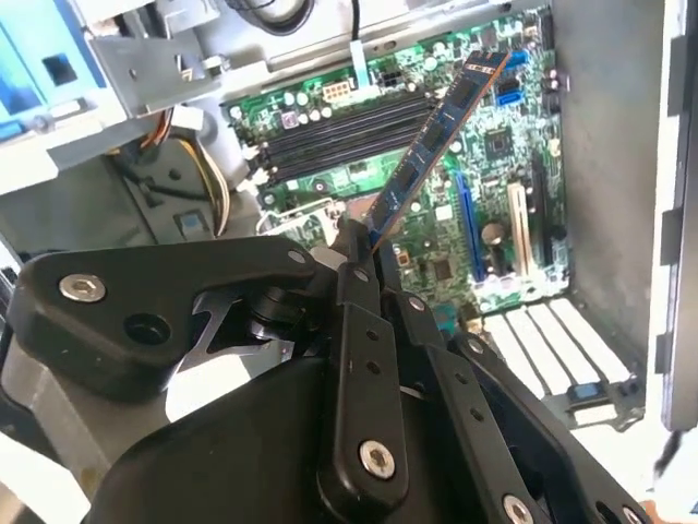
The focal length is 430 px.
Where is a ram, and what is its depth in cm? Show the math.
Pixel: (435, 135)
Opposite edges: (370, 229), (493, 52)
Apparent size = √((493 - 370)² + (229 - 52)²) = 216 px
True size ≈ 7.0 cm
Depth = focal length · true size / apparent size = 430 · 7.0 / 216 = 13.9 cm
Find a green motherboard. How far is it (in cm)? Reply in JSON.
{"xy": [480, 197], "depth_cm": 36.1}
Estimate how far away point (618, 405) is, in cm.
28.8
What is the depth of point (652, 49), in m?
0.219
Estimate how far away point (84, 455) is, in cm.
6.1
